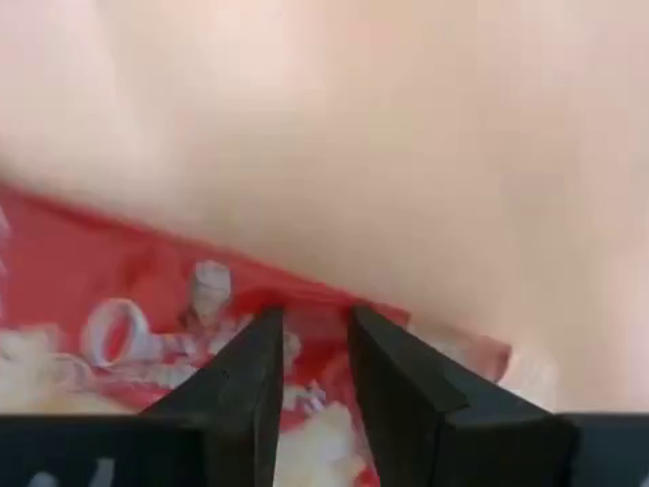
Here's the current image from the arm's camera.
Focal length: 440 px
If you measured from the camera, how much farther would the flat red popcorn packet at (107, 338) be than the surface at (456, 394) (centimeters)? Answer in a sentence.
Behind the surface at (456, 394), at a greater camera distance, sits the flat red popcorn packet at (107, 338), by 3.8 centimetres.
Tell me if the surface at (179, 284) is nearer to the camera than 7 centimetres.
nope
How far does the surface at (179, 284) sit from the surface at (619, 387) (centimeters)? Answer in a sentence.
The distance separating the surface at (619, 387) and the surface at (179, 284) is roughly 11.9 centimetres.
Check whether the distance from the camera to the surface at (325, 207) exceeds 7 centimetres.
yep
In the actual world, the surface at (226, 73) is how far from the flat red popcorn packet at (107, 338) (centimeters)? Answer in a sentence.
The surface at (226, 73) and the flat red popcorn packet at (107, 338) are 7.2 centimetres apart.
